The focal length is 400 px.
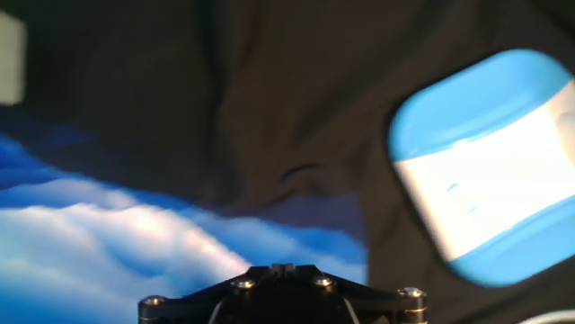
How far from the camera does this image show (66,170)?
13.11 inches

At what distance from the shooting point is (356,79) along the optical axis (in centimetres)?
33.6

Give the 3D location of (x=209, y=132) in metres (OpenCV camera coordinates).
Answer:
(-0.065, -0.021, 0.329)

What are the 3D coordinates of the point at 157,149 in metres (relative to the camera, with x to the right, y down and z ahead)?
(-0.108, -0.007, 0.332)

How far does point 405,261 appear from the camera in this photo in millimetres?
342

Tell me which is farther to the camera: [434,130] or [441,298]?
[441,298]

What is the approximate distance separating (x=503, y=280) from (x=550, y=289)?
0.186ft

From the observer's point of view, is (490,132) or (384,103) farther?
(384,103)

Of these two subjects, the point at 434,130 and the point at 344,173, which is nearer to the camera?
the point at 434,130

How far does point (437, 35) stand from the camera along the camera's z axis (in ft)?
1.106

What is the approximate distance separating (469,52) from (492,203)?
0.126m

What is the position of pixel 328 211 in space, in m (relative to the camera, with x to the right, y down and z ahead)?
(0.032, 0.045, 0.339)

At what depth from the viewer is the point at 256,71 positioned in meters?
0.328

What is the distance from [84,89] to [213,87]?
10.6 centimetres

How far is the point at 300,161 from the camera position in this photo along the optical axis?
0.335 m

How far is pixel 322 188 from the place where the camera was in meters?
0.337

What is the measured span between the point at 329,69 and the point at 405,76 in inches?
2.51

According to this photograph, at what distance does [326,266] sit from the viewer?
34.0cm

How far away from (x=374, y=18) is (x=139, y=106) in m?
0.206

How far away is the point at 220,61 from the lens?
1.073 ft

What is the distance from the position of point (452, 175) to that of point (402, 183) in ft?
0.135
